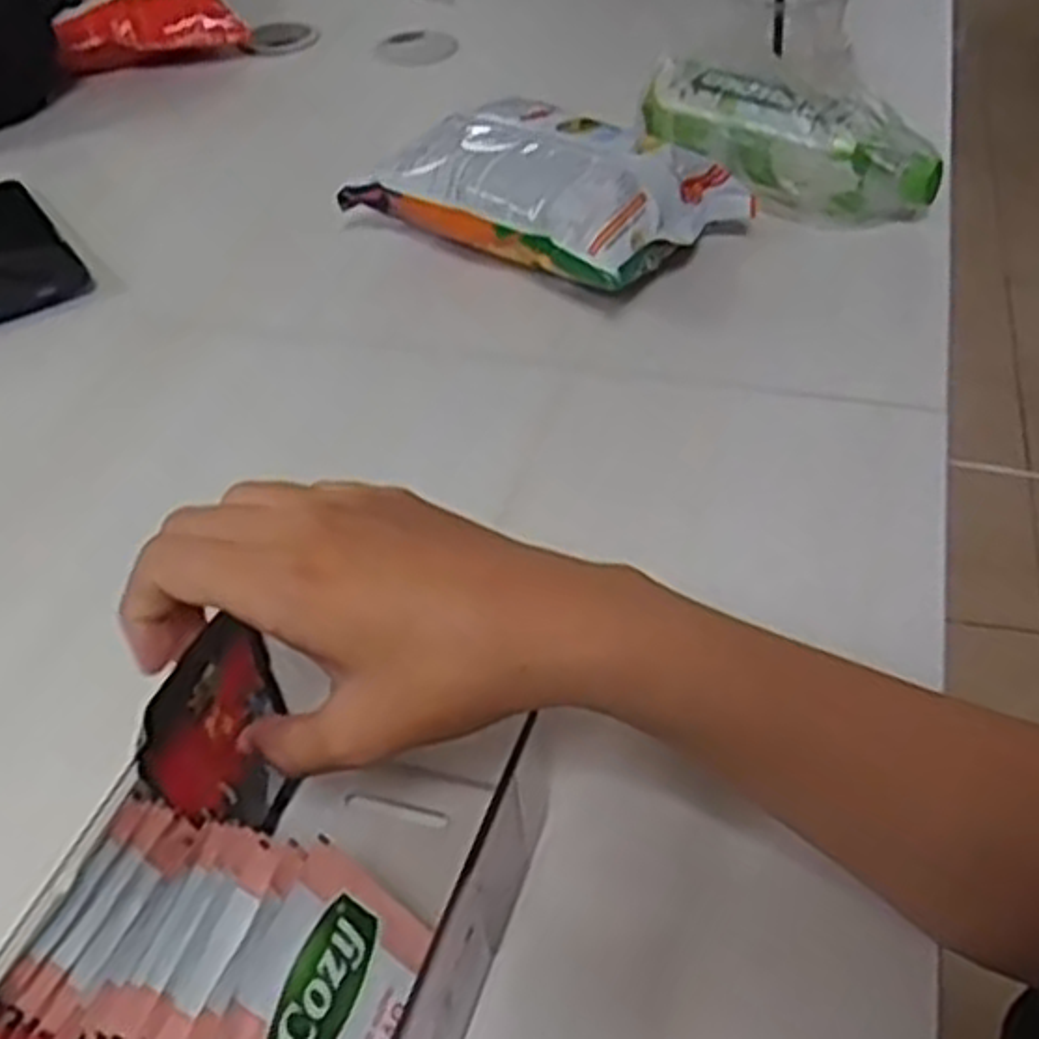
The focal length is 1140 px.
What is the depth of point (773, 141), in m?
0.690
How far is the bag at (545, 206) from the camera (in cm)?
68.8
